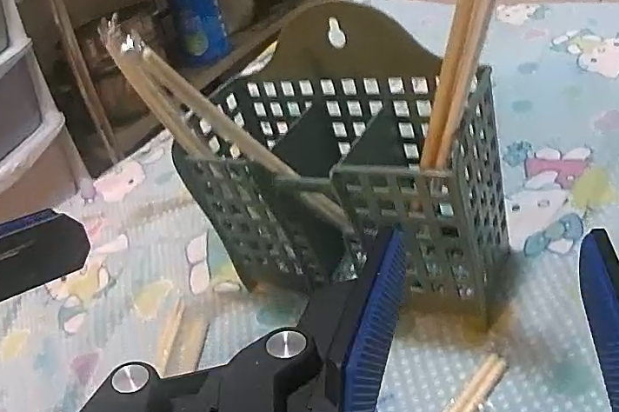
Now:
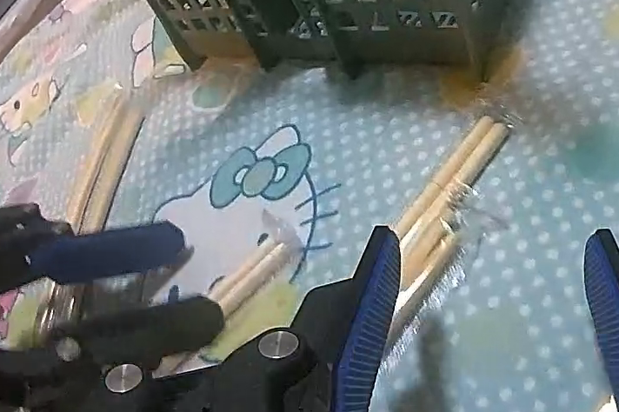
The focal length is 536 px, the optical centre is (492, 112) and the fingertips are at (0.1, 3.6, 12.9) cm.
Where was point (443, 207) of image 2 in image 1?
out of view
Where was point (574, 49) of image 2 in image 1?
[551, 306]
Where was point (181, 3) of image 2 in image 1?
[250, 244]
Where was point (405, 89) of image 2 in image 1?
[433, 331]
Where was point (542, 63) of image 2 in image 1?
[528, 317]
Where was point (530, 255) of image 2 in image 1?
out of view
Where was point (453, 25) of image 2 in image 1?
[470, 293]
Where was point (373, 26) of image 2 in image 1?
[412, 287]
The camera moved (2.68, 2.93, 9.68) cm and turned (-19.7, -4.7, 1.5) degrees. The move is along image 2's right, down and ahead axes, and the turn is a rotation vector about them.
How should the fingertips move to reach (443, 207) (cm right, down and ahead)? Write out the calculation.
Same point in image 1: out of view, so can't triangulate
Depth ~ 16.2 cm
Right of the camera = (x - centre x) * depth / focal length = (443 - 492) * 16.2 / 536 = -1.5 cm
Down from the camera = (y - centre y) * depth / focal length = (207 - 112) * 16.2 / 536 = 2.9 cm
Offset = (right, down, depth) - fingertips = (-1.5, 2.9, 16.2) - (0.1, 3.6, 12.9) = (-1.6, -0.7, 3.3) cm
Between the fingers? no
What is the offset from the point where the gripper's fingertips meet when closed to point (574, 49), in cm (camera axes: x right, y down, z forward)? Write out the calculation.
Same point in image 1: (551, 306)
Lens distortion: too large to triangulate
Depth ~ 19.7 cm
Right of the camera = (x - centre x) * depth / focal length = (574 - 492) * 19.7 / 536 = 3.0 cm
Down from the camera = (y - centre y) * depth / focal length = (49 - 112) * 19.7 / 536 = -2.3 cm
Offset = (right, down, depth) - fingertips = (3.0, -2.3, 19.7) - (0.1, 3.6, 12.9) = (2.9, -5.9, 6.8) cm
Between the fingers? no
